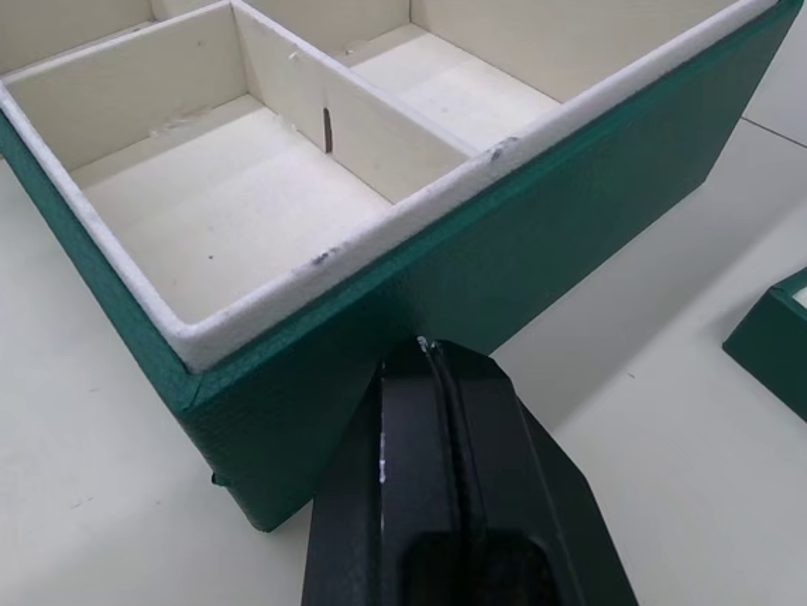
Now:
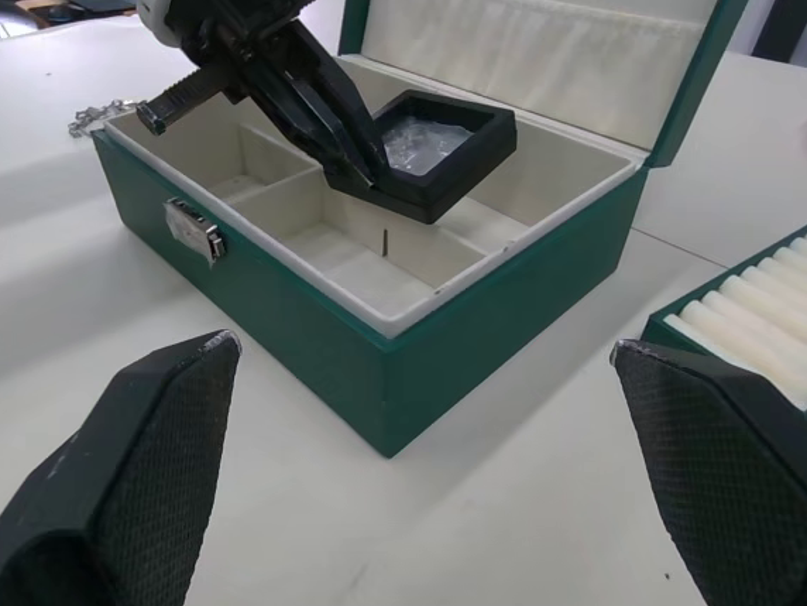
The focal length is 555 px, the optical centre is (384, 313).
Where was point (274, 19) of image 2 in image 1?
out of view
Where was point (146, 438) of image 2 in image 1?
on the gripper
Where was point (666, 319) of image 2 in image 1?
[798, 296]
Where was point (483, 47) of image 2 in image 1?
out of view
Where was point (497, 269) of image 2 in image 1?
[474, 199]
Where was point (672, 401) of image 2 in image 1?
on the gripper
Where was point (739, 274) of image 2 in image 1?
out of view
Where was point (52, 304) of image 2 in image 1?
out of view
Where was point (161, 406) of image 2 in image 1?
on the gripper
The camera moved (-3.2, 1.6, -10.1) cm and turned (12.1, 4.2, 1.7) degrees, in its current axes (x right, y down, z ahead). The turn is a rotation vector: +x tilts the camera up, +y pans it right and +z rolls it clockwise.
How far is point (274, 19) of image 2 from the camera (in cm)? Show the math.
In image 1: out of view, so can't triangulate
Estimated depth ≈ 21.0 cm
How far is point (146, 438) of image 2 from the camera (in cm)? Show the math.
In image 1: it moves with the camera, so can't triangulate
Estimated depth ≈ 6.4 cm
